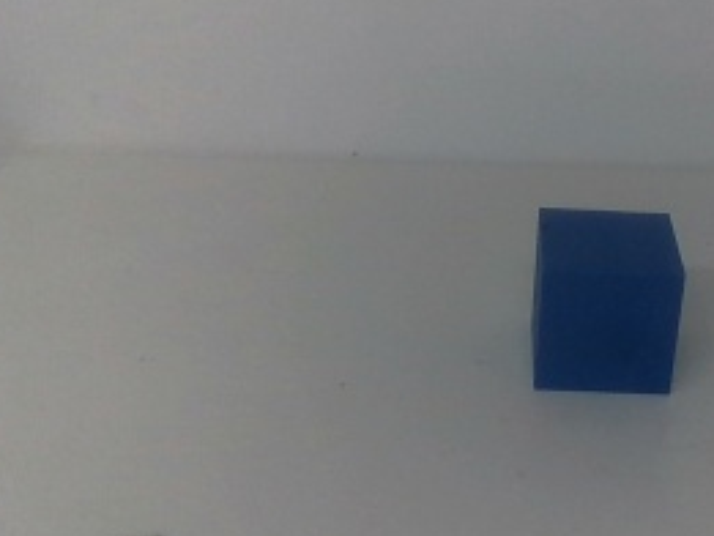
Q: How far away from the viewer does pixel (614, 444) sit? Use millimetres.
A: Approximately 425 millimetres
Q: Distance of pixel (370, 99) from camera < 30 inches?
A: Yes
